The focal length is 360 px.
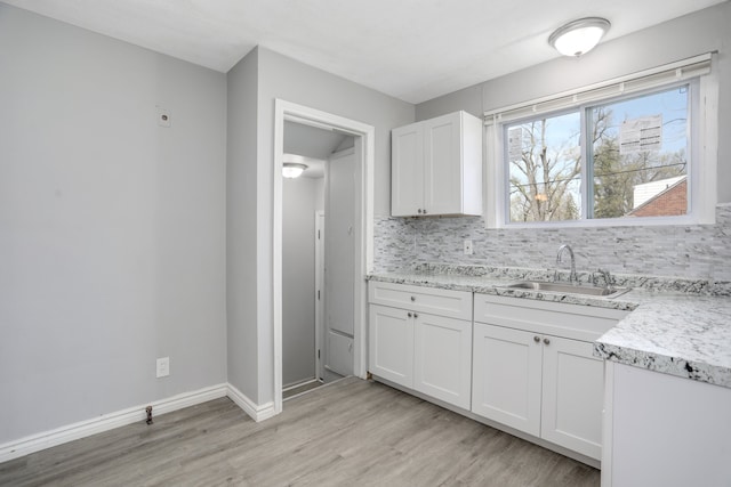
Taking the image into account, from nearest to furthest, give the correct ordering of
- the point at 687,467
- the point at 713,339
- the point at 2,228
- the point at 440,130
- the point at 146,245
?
the point at 687,467 < the point at 713,339 < the point at 2,228 < the point at 146,245 < the point at 440,130

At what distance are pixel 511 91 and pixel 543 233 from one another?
114 centimetres

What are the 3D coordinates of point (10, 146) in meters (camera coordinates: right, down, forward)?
(-1.97, -0.54, 1.98)

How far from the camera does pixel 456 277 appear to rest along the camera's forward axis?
289 cm

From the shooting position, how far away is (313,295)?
4984 mm

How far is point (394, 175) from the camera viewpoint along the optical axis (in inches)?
127

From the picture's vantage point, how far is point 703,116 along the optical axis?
204 cm

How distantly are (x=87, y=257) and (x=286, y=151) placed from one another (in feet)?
6.19

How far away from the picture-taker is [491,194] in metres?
2.95

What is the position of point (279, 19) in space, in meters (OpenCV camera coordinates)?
(-0.51, -1.33, 2.12)

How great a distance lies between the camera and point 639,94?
7.49 feet

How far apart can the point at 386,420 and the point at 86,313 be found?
6.62 ft

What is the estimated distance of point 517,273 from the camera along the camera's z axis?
2.74 m

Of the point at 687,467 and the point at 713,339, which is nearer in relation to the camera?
the point at 687,467

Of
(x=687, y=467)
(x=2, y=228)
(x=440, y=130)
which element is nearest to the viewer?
(x=687, y=467)

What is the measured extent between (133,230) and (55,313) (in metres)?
0.63

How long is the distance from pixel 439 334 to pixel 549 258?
0.99m

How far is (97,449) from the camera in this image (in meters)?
2.05

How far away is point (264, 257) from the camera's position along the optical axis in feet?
7.98

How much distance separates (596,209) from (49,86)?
3.56 m

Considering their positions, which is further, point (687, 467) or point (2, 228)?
point (2, 228)

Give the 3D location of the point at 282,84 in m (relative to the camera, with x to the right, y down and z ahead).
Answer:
(-0.59, -1.12, 2.53)

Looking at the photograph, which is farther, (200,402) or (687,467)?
(200,402)
